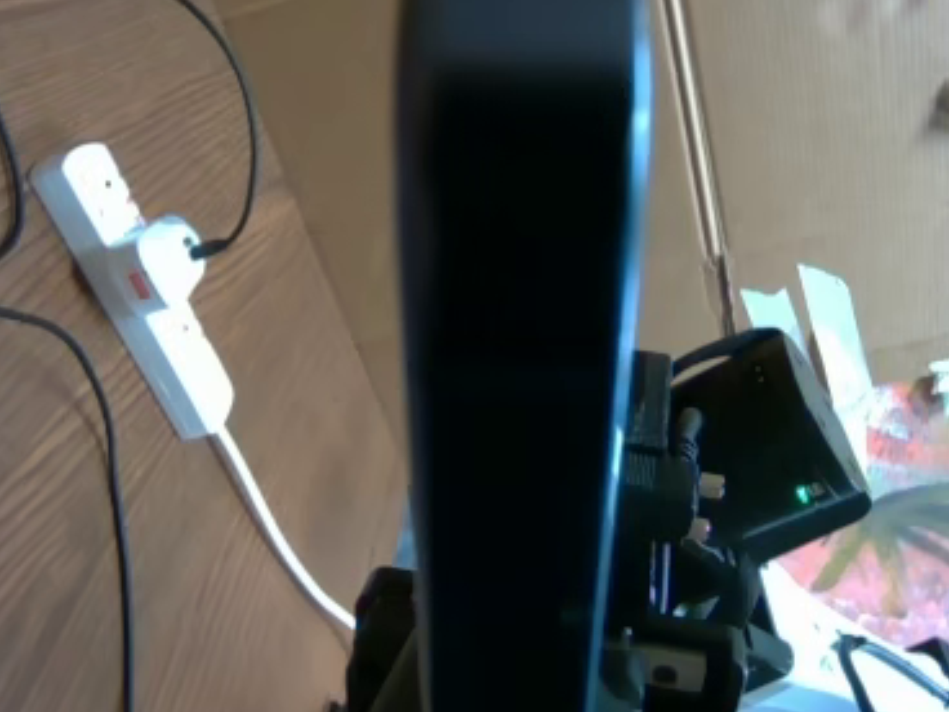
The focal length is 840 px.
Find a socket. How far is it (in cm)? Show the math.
Position in the image: (117, 243)
Endpoints: (79, 148), (228, 410)
Size in the image = √((228 − 79)² + (410 − 148)²) = 301 px
Actual size ≈ 20.1 cm
Distance from the camera = focal length × actual size ÷ size in the image = 840 × 20.1 ÷ 301 = 56.1 cm
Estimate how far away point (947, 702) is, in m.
0.44
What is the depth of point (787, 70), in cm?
85.5
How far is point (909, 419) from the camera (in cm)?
106.8
